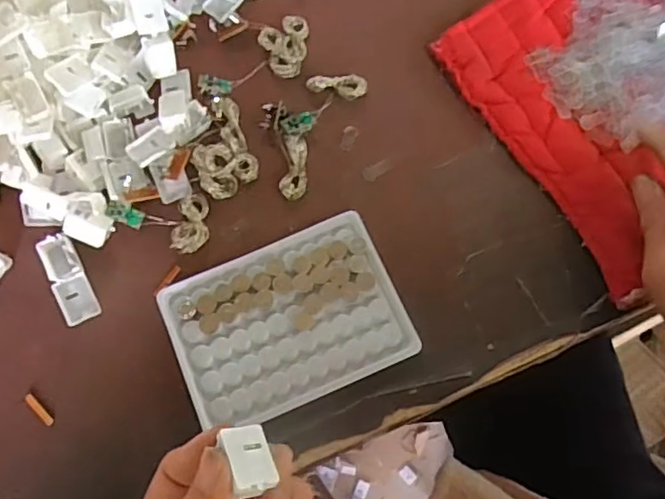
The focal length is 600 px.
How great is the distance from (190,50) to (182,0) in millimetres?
34

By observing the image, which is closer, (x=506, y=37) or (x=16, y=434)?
(x=16, y=434)

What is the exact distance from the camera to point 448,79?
40.3 centimetres

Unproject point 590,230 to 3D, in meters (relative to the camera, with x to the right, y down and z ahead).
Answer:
(0.154, -0.011, 0.362)

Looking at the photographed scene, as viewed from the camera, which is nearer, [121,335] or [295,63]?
[121,335]

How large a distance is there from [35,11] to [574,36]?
342 millimetres

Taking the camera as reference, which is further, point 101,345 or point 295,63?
point 295,63

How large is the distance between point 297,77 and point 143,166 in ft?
0.386

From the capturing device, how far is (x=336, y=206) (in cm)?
37.9

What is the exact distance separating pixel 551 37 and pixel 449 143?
0.103 meters

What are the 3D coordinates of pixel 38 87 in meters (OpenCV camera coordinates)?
(-0.175, -0.096, 0.360)

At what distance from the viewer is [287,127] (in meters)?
0.379

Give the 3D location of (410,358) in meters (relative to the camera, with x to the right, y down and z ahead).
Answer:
(0.044, 0.062, 0.342)

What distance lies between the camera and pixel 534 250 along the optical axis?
0.366m

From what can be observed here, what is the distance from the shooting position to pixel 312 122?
390mm

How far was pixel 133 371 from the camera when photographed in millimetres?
344

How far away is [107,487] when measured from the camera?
0.328 m

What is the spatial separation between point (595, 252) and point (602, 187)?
0.041 meters

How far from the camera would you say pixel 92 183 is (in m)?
0.369

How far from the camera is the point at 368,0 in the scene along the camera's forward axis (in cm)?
42.9

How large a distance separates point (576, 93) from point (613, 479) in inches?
11.77
